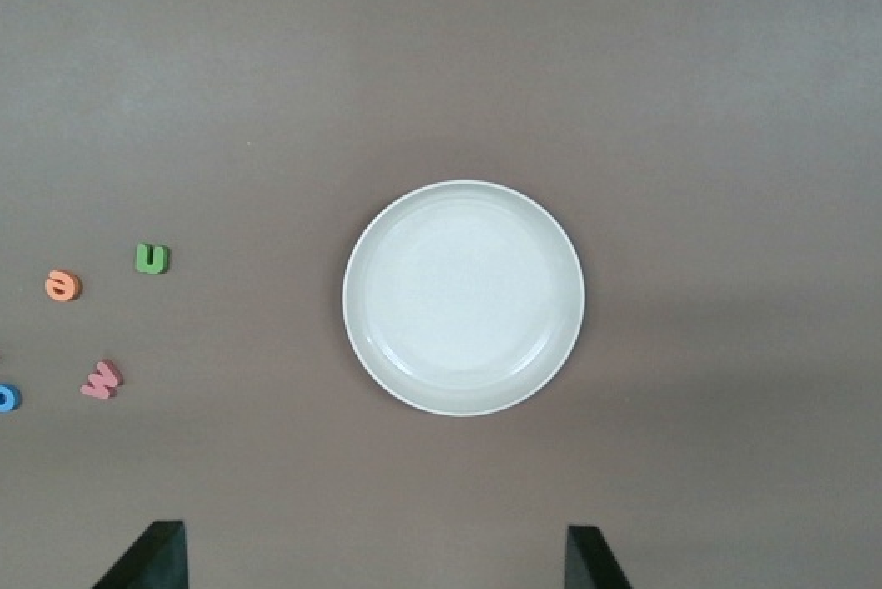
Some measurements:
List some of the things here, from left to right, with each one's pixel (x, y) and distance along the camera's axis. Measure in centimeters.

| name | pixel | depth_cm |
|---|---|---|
| orange letter | [60, 286] | 54.7 |
| white plate | [462, 297] | 54.8 |

